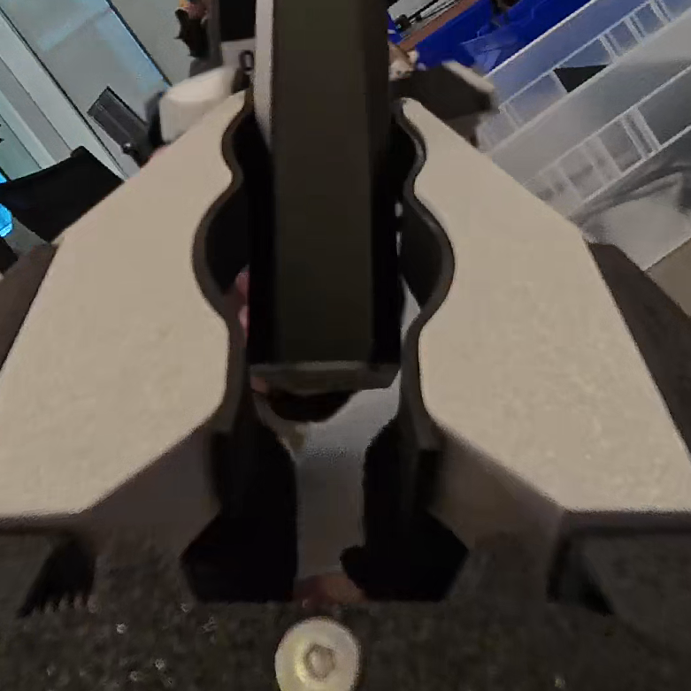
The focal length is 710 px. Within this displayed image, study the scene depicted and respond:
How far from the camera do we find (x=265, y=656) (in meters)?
0.057

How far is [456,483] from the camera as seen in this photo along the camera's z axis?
0.075 metres

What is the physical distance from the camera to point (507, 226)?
0.096 metres

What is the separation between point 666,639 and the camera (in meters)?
0.062

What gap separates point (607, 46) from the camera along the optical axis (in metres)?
0.501

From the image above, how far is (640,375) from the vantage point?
0.260 feet

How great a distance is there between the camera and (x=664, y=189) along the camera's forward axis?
0.351 m
